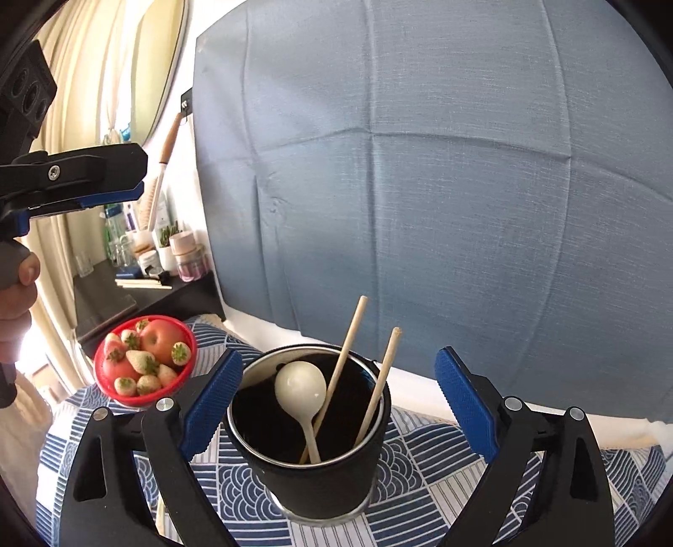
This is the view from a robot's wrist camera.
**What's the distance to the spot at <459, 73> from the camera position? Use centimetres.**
Around 16.6 centimetres.

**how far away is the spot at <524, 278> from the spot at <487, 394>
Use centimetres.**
Approximately 20.1 centimetres.

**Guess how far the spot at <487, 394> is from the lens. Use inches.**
Looks like 2.9 inches.

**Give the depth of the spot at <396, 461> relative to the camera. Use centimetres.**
Roughly 23.4 centimetres.

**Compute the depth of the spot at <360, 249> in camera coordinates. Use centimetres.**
30.7 centimetres or so.

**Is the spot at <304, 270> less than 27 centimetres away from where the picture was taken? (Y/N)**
N

